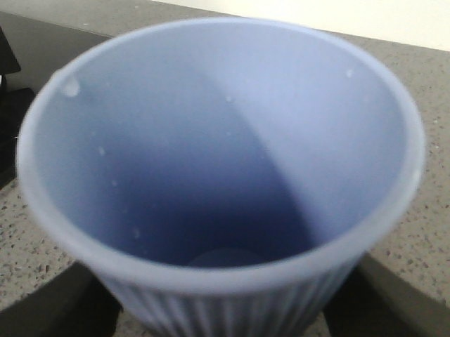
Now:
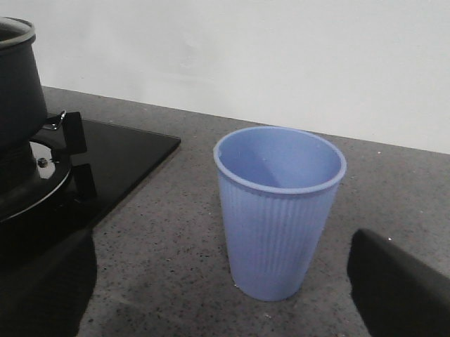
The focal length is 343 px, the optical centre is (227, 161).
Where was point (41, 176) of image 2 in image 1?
out of view
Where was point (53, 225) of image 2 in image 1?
out of view
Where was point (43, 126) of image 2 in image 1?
out of view
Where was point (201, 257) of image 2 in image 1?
hidden
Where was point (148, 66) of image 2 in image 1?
out of view
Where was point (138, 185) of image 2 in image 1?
hidden
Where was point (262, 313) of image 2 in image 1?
out of view
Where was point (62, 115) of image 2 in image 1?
out of view
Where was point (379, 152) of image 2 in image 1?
out of view
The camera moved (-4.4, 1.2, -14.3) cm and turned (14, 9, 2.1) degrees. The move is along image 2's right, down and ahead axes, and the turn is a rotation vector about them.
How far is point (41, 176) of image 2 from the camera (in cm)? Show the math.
Same point in image 1: out of view, so can't triangulate
Depth by eye ≈ 35.5 cm
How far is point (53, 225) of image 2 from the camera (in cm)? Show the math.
Same point in image 1: out of view, so can't triangulate
Depth by eye ≈ 30.4 cm
